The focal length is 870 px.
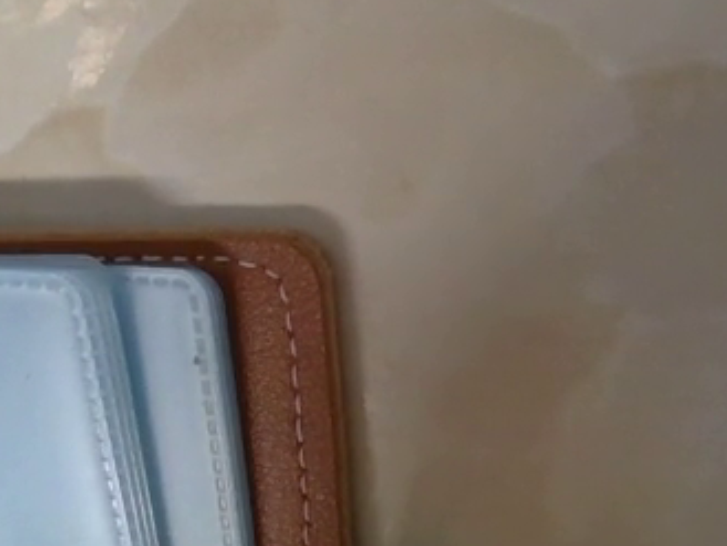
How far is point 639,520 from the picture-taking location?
0.080 meters

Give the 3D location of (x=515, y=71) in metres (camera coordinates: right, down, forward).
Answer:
(0.013, -0.017, 0.074)

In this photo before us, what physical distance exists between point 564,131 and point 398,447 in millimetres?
35

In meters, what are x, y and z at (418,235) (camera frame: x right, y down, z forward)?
(0.005, -0.003, 0.081)

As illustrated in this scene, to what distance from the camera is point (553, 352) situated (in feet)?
0.260

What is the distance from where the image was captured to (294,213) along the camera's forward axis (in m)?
0.084

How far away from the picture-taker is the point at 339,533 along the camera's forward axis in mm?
88

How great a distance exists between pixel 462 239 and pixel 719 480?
32 mm

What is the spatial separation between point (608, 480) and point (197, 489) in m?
0.041

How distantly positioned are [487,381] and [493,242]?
0.014 meters

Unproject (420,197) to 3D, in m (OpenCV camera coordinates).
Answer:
(0.005, -0.007, 0.080)

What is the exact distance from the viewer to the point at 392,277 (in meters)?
0.083

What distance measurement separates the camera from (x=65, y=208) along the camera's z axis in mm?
93

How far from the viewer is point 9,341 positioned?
0.291 feet

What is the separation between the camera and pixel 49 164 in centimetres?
9.3

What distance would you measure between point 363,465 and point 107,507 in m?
0.027

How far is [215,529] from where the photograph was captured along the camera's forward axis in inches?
3.52
